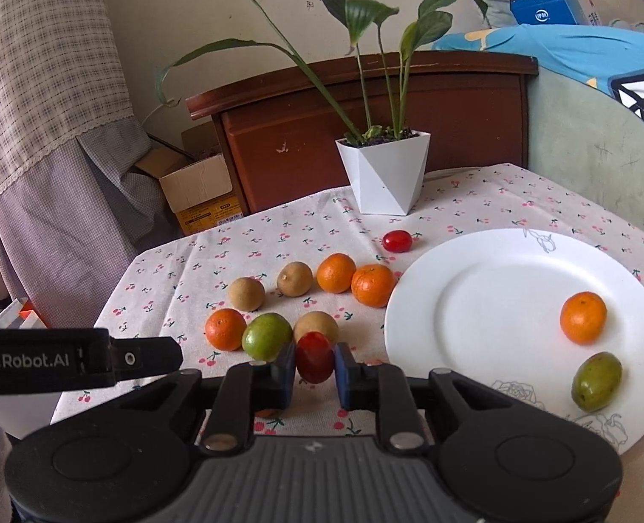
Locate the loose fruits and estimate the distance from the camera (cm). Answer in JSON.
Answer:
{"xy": [295, 279], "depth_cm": 24.1}

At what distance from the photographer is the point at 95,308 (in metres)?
0.455

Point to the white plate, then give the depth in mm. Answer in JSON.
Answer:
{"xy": [466, 295], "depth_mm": 203}

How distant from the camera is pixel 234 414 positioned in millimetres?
65

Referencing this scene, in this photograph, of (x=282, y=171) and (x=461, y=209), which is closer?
(x=461, y=209)

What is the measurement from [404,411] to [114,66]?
68.3cm

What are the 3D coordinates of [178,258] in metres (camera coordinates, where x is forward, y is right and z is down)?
(0.350, -0.170, -0.005)

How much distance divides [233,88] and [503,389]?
373 millimetres

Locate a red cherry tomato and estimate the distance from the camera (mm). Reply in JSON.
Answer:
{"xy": [314, 357], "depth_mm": 127}

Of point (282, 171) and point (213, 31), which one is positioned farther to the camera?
point (213, 31)

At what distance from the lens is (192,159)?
72.9cm

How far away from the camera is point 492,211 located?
0.308m

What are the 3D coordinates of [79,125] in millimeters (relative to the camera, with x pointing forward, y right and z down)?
(361, -385, -224)

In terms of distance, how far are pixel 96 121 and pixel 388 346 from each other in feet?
1.799

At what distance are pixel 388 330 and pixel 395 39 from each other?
767mm

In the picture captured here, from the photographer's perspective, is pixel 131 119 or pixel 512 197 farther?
pixel 131 119

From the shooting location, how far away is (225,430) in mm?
58

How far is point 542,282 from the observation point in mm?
194

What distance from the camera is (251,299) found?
0.770 feet

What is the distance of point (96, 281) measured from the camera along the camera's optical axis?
1.450ft
